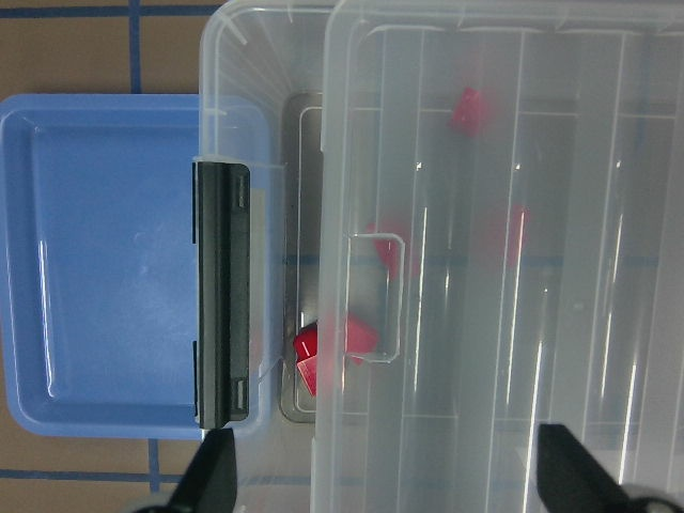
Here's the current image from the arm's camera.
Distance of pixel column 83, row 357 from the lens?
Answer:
About 50.7cm.
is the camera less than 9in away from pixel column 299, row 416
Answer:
no
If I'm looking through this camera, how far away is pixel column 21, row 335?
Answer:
Close to 48.4cm.
